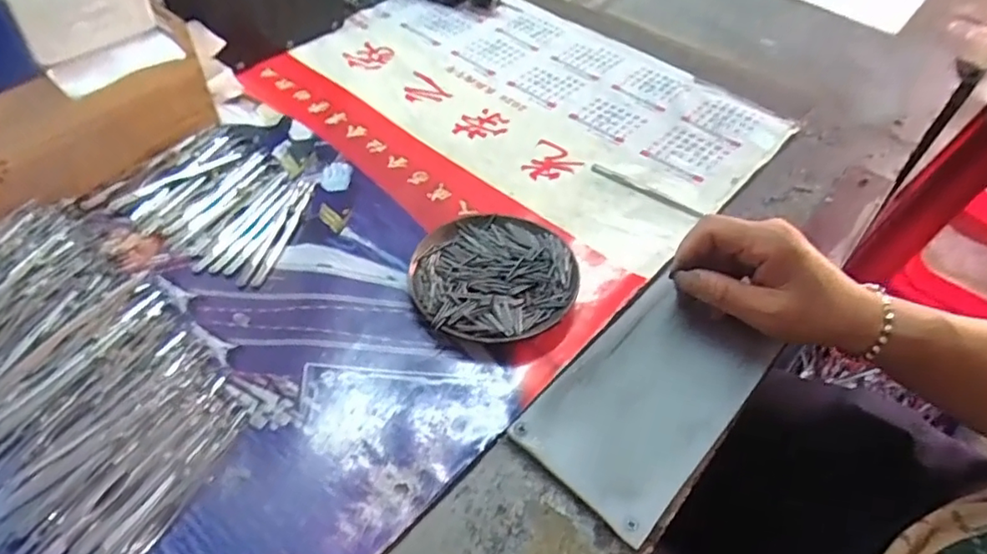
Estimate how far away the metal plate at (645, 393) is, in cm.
36.0
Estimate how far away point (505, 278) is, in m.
0.407
